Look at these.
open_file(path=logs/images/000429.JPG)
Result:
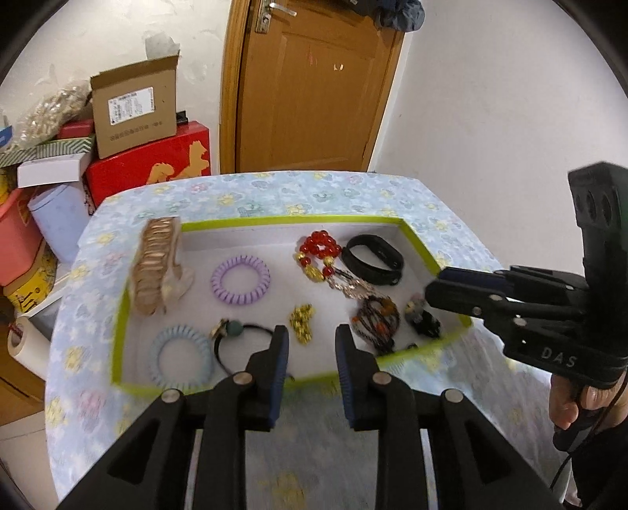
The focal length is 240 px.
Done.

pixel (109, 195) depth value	49 cm
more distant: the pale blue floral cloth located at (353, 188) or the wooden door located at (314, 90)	the wooden door
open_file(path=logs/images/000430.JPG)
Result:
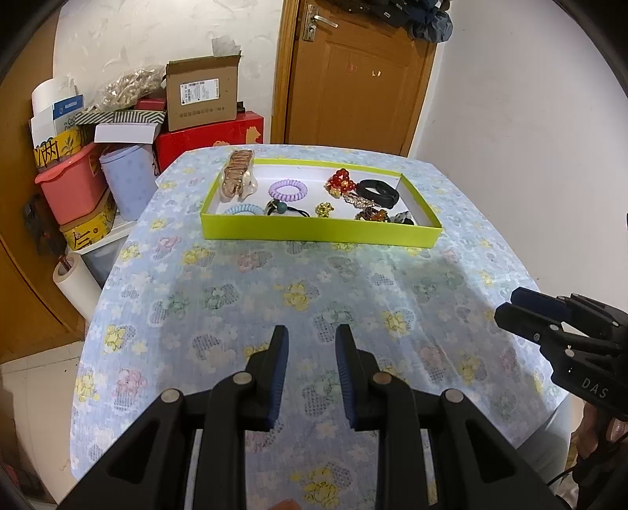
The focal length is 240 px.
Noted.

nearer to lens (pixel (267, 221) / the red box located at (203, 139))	pixel (267, 221)
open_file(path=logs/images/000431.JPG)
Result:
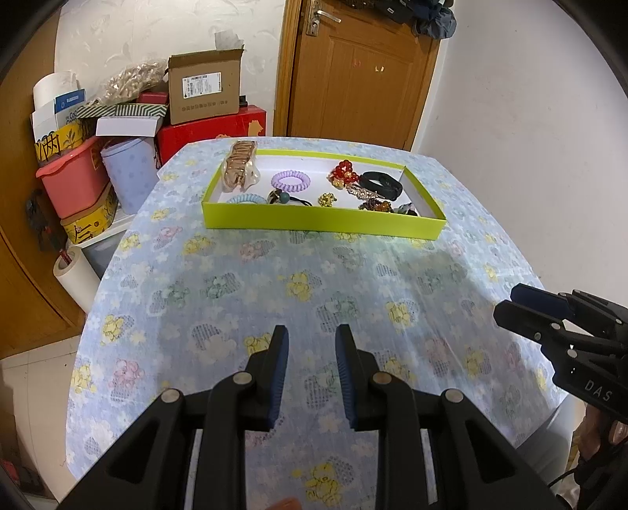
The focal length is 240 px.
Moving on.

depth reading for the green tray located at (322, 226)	25 cm
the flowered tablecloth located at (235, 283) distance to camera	20 cm
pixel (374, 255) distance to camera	24 cm
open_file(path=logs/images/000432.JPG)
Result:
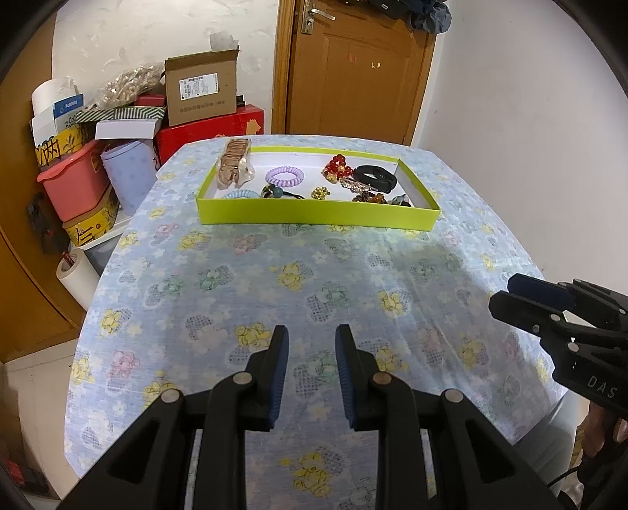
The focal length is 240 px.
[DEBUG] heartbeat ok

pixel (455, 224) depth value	30 cm
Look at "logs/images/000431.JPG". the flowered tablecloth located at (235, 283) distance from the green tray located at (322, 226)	11 cm
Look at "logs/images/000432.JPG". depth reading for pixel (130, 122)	46 cm
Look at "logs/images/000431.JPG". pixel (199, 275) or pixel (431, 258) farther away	pixel (431, 258)
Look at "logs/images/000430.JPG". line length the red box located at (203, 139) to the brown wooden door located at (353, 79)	74 cm
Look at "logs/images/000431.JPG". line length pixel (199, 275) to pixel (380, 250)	18 cm
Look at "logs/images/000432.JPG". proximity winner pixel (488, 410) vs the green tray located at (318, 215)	pixel (488, 410)
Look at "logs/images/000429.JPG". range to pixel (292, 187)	34 cm
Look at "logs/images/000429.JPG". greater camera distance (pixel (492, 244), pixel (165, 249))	pixel (492, 244)
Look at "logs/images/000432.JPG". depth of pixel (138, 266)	20 cm
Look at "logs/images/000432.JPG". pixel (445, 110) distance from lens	105 cm
